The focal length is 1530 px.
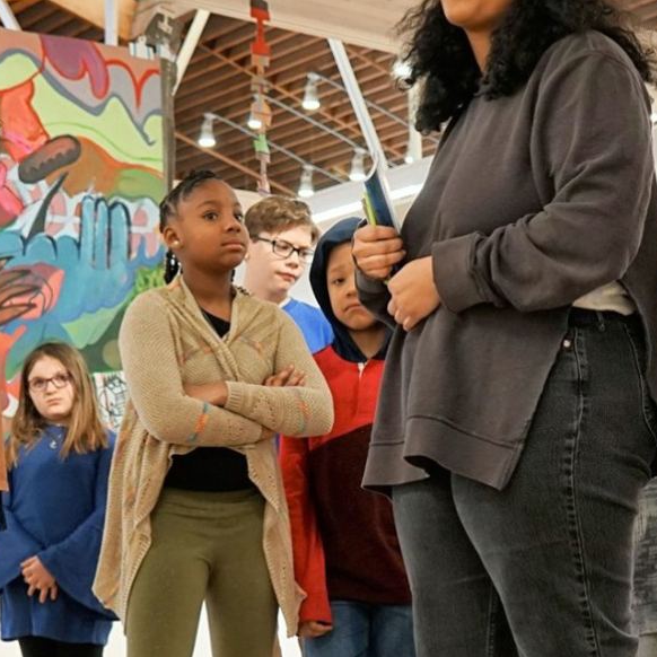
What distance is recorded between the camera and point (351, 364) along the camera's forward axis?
3.43m

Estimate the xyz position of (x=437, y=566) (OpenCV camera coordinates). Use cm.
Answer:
(16, 34, 219)

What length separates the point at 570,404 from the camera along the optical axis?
207cm

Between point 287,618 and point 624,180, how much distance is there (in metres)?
1.15

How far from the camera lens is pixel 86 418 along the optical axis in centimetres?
438

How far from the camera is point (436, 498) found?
2195 millimetres

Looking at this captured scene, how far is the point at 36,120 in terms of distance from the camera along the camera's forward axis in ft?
20.2

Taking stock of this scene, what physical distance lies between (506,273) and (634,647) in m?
0.54

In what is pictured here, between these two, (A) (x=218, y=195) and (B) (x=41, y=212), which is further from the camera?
(B) (x=41, y=212)

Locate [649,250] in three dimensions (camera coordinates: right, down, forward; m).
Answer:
(0.46, -0.11, 2.21)

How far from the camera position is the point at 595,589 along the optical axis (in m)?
2.04

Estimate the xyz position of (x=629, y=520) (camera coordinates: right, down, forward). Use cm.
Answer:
(41, 26, 211)

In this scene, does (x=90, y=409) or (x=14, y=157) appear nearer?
(x=90, y=409)

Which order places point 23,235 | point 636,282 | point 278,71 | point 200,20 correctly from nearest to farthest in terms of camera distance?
point 636,282 → point 23,235 → point 200,20 → point 278,71

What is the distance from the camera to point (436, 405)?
214cm

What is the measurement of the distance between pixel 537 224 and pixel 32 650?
2.65m

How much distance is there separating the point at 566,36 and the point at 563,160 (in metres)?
0.21

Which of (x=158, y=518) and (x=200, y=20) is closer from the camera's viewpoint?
(x=158, y=518)

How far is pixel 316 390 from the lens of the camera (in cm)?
297

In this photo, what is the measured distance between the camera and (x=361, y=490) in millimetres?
3220

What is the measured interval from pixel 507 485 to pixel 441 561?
20cm

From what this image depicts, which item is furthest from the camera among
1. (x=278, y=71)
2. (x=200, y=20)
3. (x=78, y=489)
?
(x=278, y=71)

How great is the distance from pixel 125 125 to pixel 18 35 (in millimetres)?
556
